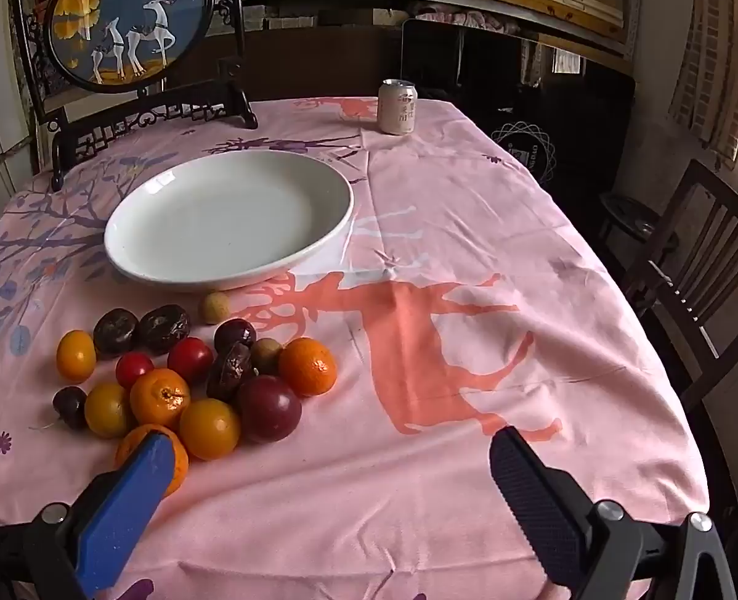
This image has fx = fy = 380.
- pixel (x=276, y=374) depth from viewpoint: 23.5 centimetres.
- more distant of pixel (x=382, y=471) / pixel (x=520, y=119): Pixel (x=520, y=119).
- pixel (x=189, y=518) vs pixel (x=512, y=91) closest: Pixel (x=189, y=518).
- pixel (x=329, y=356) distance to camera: 23.8 centimetres.
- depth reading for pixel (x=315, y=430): 22.3 centimetres.
